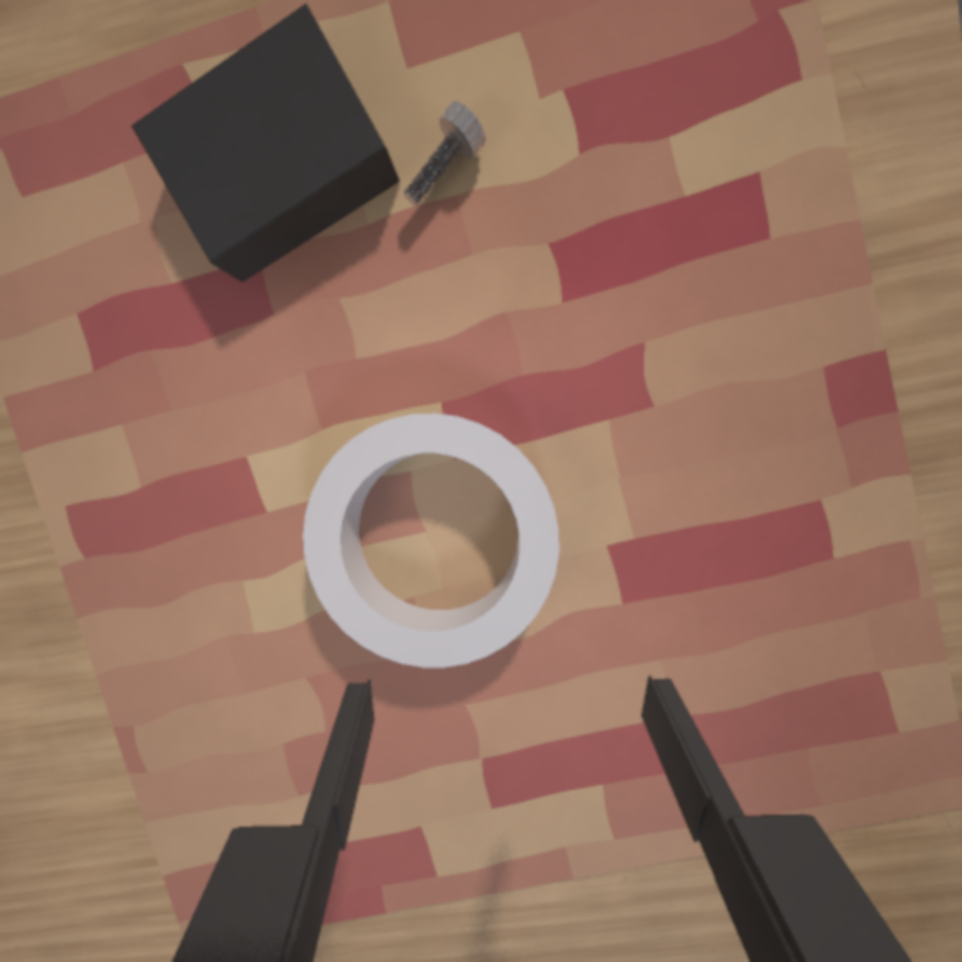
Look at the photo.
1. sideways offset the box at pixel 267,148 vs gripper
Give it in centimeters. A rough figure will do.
9 left
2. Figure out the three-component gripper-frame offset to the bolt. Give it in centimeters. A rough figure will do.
1 left; 16 up; 13 forward
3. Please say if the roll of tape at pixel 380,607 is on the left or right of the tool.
left
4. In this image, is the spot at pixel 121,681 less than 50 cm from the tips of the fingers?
Yep
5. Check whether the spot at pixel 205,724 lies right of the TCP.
Nope
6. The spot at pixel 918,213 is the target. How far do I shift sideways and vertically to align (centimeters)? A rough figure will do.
18 right; 13 up
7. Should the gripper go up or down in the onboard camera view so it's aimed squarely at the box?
up
